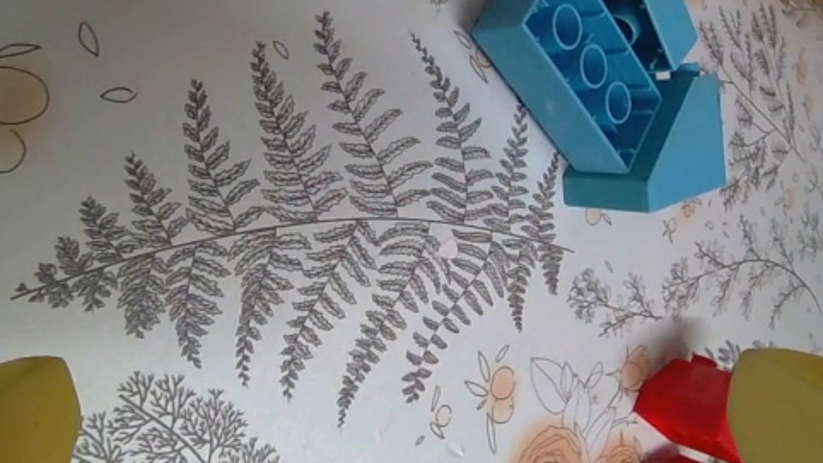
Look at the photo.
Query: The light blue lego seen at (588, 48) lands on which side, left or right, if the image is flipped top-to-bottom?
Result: right
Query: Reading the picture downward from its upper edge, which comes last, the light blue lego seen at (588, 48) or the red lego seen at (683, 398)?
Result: the red lego
